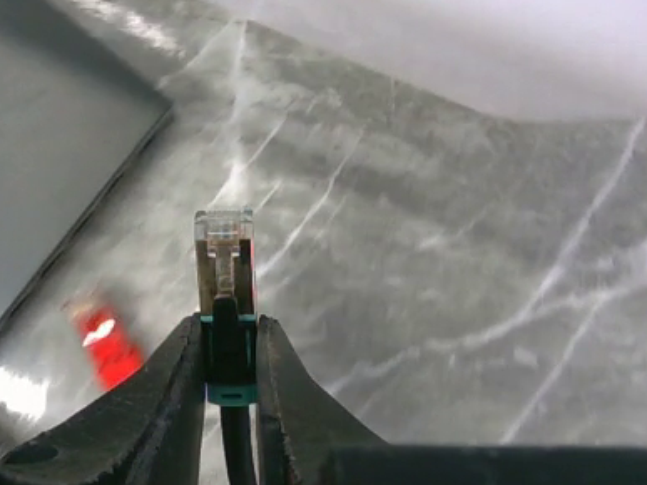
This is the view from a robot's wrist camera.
How far back from the lens is pixel (x=91, y=449)?
Estimated at 7.5 cm.
How far from pixel (x=590, y=233) is pixel (x=184, y=99)?
Approximately 13.7 cm.
Guess how far pixel (x=443, y=387) is from the lens.
Somewhere near 21.7 cm.
How much greater is the camera distance to pixel (x=590, y=233) than to pixel (x=0, y=121)?
Around 6.1 cm, I think.
What is the true 3D distance from pixel (x=351, y=96) to pixel (x=0, y=121)?
My estimate is 10.2 cm.
what is distance of pixel (x=624, y=24) to the camera
Maybe 21.4 cm.
How far does pixel (x=184, y=99) lie from the point of view of this shot?
Close to 19.5 cm.
